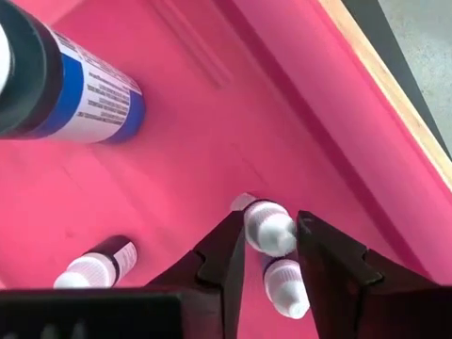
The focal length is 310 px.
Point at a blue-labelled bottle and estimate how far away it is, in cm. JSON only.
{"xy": [61, 86], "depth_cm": 7.9}
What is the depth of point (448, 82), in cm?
94.6
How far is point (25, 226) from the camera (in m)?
0.150
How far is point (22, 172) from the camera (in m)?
0.148
